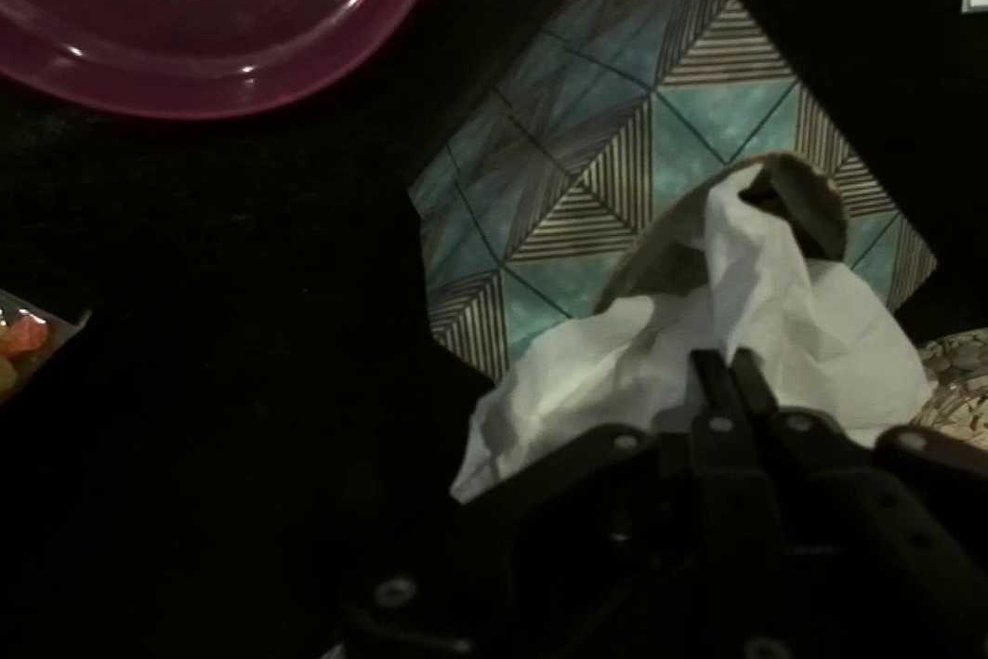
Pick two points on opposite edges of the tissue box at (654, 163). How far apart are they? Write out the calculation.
Actual size ~ 13.6 cm
Edges: (416, 206), (837, 131)
Size in pixels = sqrt((837 - 416)**2 + (206 - 131)**2) = 428 px
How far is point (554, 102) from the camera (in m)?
0.191
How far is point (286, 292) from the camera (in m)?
0.279
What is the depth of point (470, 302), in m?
0.168
